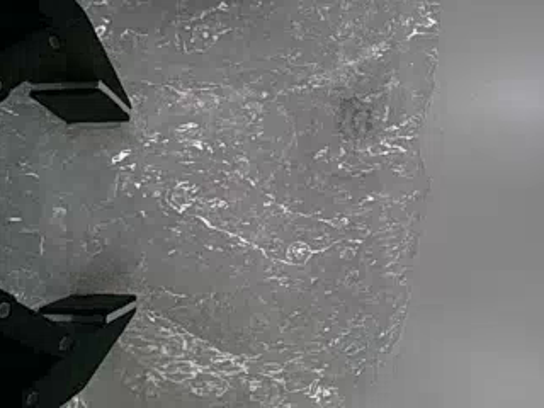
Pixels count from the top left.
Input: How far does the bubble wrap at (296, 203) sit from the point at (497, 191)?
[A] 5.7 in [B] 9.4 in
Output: A
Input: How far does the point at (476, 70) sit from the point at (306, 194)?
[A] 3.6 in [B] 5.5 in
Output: B
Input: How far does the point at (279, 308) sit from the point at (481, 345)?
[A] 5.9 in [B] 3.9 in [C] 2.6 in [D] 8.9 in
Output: A
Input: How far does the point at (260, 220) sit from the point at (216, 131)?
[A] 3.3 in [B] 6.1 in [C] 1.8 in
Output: C
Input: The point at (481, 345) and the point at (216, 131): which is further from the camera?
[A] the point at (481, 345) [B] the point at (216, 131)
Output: A
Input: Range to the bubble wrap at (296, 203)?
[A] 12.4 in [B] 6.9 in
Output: B
